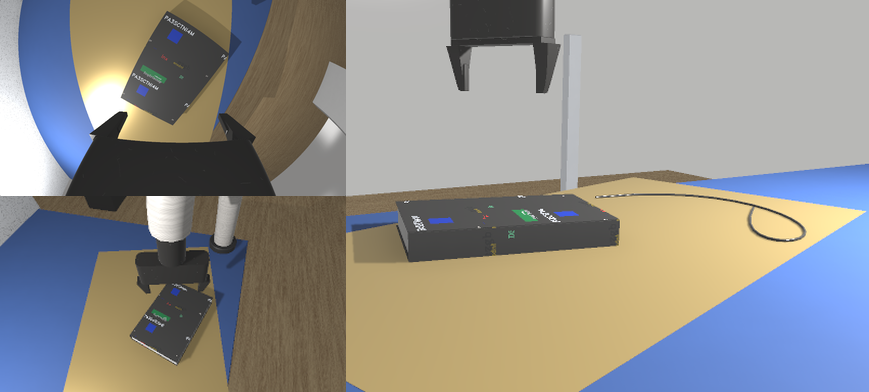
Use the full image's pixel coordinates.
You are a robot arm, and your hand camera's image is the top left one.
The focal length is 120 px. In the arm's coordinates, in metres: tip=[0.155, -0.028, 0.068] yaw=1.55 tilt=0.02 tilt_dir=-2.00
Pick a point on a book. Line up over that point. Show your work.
Book: at (173, 69)
Spot straight below the gripper: (174, 78)
Error right in the picture ~ -0.004 m
Error up in the picture ~ 0.017 m
Picture right, in the arm's axes = (cos(yaw), sin(yaw)) = (cos(1.55), sin(1.55)) = (0.021, 1.000)
Picture up, in the arm's axes = (-sin(yaw), cos(yaw)) = (-1.000, 0.021)
Move = error right * picture right + error up * picture up = -0.004 * (0.021, 1.000) + 0.017 * (-1.000, 0.021) = (-0.017, -0.004) m
Goal = tip + move = (0.155, -0.028) + (-0.017, -0.004) = (0.138, -0.032) m
Length of the move = sqrt((-0.017)**2 + (-0.004)**2) = 0.017 m
Lined up before moving (within 0.02 m)? 0.017 < 0.02, so yes
